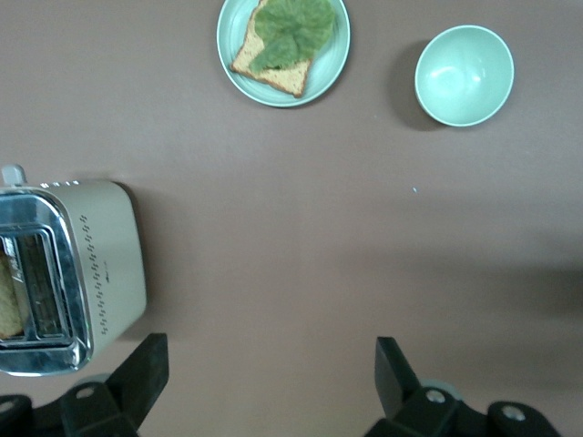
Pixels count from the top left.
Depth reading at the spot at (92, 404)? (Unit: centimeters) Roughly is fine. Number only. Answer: 10
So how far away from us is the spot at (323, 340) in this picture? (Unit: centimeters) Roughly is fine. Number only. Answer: 62
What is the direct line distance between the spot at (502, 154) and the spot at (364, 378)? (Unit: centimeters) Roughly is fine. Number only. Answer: 44
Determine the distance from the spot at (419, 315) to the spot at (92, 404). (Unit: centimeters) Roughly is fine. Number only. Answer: 58
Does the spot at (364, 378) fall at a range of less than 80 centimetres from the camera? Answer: Yes.
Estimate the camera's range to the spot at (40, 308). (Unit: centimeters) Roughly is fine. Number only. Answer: 46
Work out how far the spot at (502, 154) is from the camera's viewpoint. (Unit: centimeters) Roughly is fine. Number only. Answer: 55
